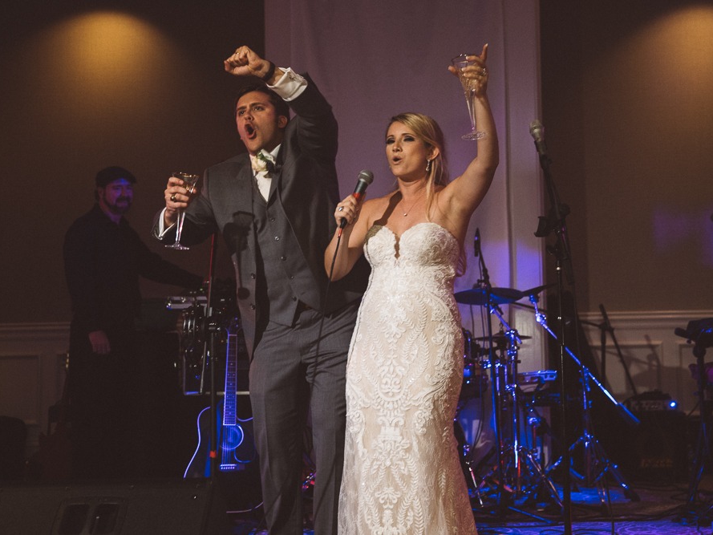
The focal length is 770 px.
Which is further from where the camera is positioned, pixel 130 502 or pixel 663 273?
pixel 663 273

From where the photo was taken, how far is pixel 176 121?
649 centimetres

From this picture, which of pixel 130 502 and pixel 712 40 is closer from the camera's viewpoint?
pixel 130 502

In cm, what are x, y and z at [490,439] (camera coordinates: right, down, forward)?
(94, 121, 543)

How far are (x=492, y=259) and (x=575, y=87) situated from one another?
1.91 metres

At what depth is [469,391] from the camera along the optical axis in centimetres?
516

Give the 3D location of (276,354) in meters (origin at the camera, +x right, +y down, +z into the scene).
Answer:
(-0.31, 0.34, 3.03)

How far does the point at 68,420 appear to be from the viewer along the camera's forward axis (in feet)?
17.2

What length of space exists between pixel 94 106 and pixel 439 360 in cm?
478

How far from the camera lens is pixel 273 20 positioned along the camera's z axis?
5.74 meters

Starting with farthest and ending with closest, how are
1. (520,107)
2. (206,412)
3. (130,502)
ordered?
(520,107) > (206,412) > (130,502)

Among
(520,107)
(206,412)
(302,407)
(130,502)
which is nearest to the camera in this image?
(130,502)

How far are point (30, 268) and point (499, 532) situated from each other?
4406 mm

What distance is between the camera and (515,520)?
4414 millimetres

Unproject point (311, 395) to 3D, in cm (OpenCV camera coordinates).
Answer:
(-18, 51, 311)

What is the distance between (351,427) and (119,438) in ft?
8.58

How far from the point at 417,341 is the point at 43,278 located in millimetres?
4576

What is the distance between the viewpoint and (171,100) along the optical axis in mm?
6510

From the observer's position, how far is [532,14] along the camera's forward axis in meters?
5.61

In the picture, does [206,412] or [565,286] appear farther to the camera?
[565,286]

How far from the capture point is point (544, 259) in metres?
5.57

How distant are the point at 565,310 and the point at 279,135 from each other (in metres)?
3.30

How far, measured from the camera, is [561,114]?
21.0 ft
